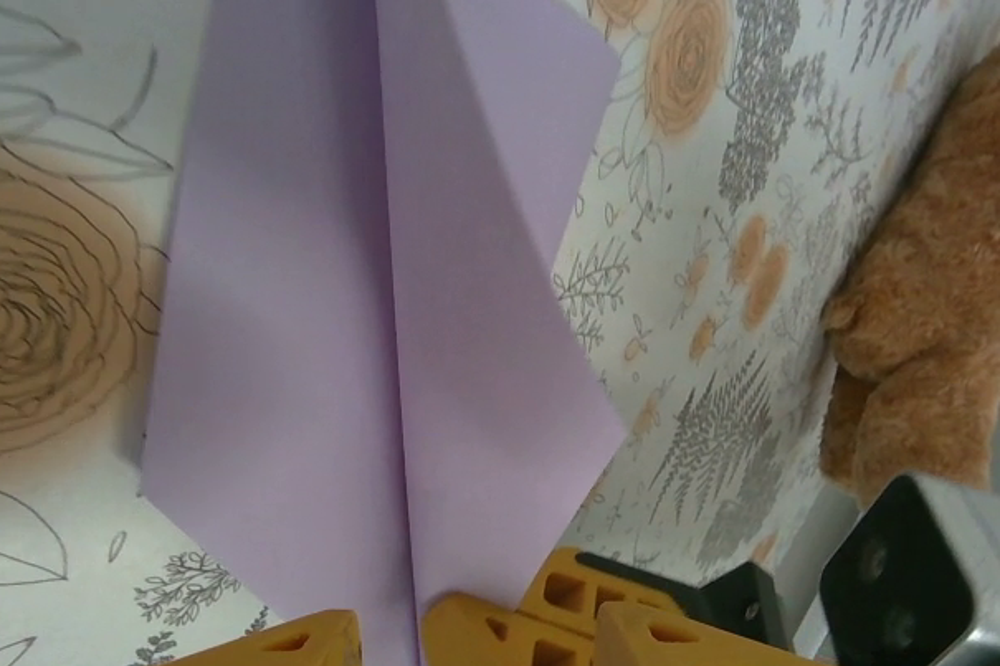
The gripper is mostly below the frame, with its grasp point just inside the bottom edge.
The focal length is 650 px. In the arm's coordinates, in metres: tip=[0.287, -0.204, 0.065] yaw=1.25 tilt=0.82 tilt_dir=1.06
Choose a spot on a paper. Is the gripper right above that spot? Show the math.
Paper: pixel (281, 458)
Spot straight below the gripper: (273, 475)
Offset right in the picture ≈ 0.002 m
Offset up in the picture ≈ 0.003 m
Picture right, in the arm's axes = (cos(yaw), sin(yaw)) = (cos(1.25), sin(1.25)) = (0.315, 0.949)
Picture up, in the arm's axes = (-sin(yaw), cos(yaw)) = (-0.949, 0.315)
Move = offset right * picture right + offset up * picture up = 0.002 * (0.315, 0.949) + 0.003 * (-0.949, 0.315) = (-0.002, 0.003) m
New position = tip + move = (0.287, -0.204) + (-0.002, 0.003) = (0.285, -0.201) m
Length of the move = sqrt((-0.002)^2 + 0.003^2) = 0.004 m
Lined up (within 0.02 m)? 0.004 < 0.02, so yes
